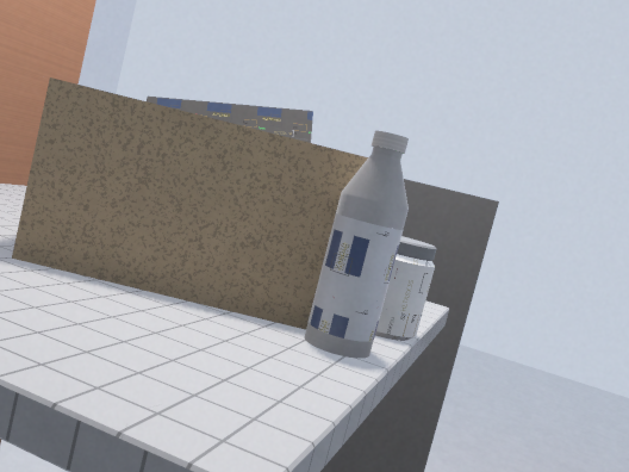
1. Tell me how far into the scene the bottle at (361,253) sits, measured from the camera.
The camera is 53.3 centimetres from the bottle at (361,253).
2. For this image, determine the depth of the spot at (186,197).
The depth is 58.3 centimetres.
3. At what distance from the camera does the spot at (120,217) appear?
That's 58.2 centimetres.
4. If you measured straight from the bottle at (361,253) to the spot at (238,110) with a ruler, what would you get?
Just about 24.9 centimetres.
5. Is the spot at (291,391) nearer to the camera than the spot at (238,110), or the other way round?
It looks like the spot at (291,391) is nearer.
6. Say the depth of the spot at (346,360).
Around 53.0 centimetres.
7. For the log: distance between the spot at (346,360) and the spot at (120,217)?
About 24.3 centimetres apart.
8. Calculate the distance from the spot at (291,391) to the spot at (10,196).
~72.2 centimetres
